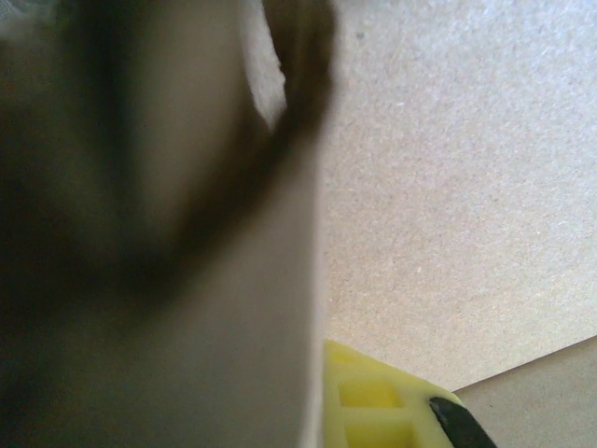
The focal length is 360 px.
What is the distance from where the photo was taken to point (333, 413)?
0.193ft

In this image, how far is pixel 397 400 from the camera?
66 mm

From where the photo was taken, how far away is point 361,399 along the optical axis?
69 millimetres

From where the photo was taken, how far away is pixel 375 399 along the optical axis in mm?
70

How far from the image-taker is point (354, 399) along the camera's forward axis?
0.232 feet

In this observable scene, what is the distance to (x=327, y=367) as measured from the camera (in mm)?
74
